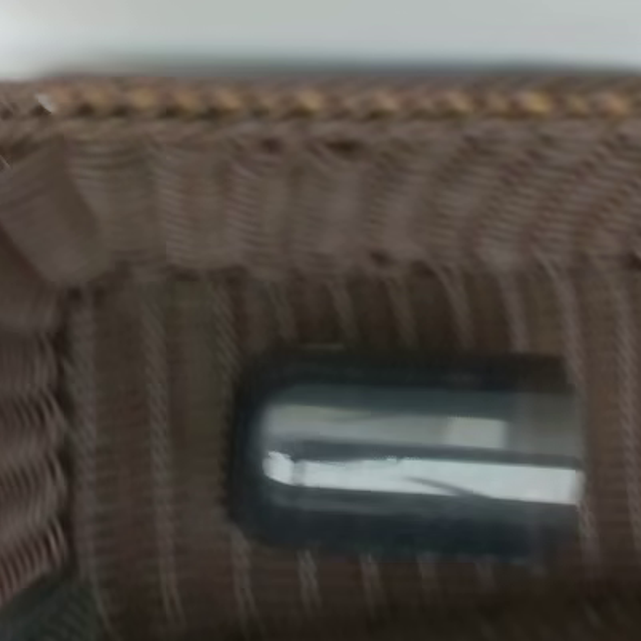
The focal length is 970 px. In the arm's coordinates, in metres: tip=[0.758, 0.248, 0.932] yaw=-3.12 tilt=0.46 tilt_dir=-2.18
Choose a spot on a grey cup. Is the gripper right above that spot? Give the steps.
Grey cup: pixel (411, 462)
Where the gripper would land: (208, 431)
Offset right in the image ≈ 0.056 m
Offset up in the image ≈ -0.007 m
Image right, in the arm's axes = (cos(yaw), sin(yaw)) = (cos(-3.12), sin(-3.12)) = (-1.000, -0.022)
Image up, in the arm's axes = (-sin(yaw), cos(yaw)) = (0.022, -1.000)
Move = offset right × image right + offset up × image up = 0.056 × (-1.000, -0.022) + (-0.007) × (0.022, -1.000) = (-0.056, 0.006) m
Goal = tip + move = (0.758, 0.248) + (-0.056, 0.006) = (0.702, 0.254) m
Length of the move = √((-0.056)² + 0.006²) = 0.056 m
Lined up (within 0.02 m)? 0.056 ≥ 0.02, so no
